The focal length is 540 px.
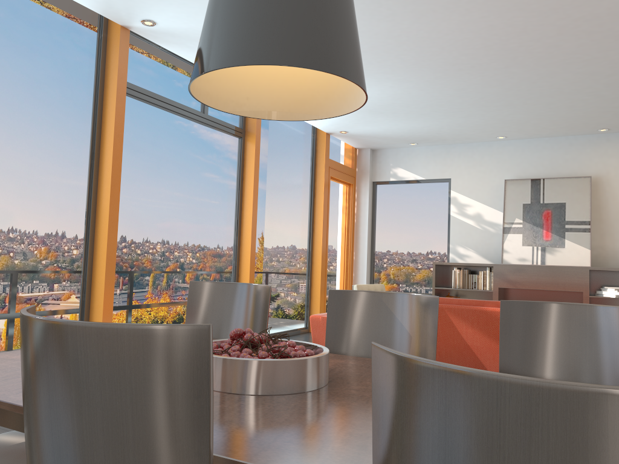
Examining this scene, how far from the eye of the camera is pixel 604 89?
604 cm

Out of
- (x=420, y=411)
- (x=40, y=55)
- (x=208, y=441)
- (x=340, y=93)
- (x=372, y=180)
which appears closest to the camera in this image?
(x=420, y=411)

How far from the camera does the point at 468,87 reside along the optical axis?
614 cm

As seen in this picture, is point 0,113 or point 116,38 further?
point 116,38

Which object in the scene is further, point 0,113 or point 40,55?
point 40,55

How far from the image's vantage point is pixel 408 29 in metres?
4.69

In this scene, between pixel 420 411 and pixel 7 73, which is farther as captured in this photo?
pixel 7 73

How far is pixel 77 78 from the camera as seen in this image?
465 cm

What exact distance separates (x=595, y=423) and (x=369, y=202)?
29.6 ft

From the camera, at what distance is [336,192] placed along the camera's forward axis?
29.8ft

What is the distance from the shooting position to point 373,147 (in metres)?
9.40

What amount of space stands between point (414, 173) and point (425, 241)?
3.92ft

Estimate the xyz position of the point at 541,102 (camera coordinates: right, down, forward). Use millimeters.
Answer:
(2849, -1532, 6571)

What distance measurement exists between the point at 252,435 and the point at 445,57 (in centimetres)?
489

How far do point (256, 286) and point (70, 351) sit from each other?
171 centimetres

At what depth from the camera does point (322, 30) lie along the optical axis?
1498 millimetres

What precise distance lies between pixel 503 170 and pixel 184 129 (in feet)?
17.1

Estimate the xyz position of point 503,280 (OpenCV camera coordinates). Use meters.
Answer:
(2.82, 0.77, 7.79)

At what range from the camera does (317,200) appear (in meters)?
8.47

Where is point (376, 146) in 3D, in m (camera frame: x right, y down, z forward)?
(1.16, -1.41, 9.35)

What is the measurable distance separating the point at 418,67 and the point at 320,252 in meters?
3.59

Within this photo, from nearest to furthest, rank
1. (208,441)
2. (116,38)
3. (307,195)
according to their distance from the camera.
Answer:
(208,441), (116,38), (307,195)

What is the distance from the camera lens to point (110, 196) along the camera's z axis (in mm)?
4717
